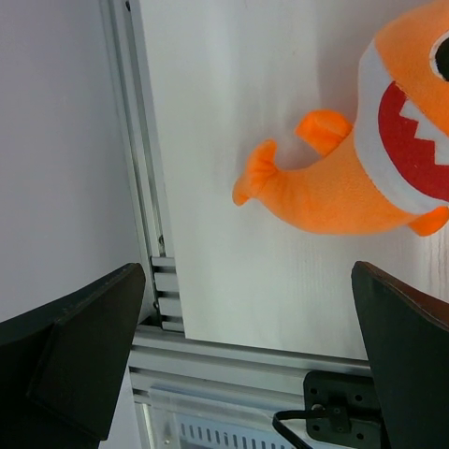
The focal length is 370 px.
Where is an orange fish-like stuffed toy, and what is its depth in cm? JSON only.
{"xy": [443, 135], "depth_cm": 17.8}
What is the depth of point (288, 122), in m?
0.297
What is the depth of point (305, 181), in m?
0.259
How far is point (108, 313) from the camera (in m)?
0.113
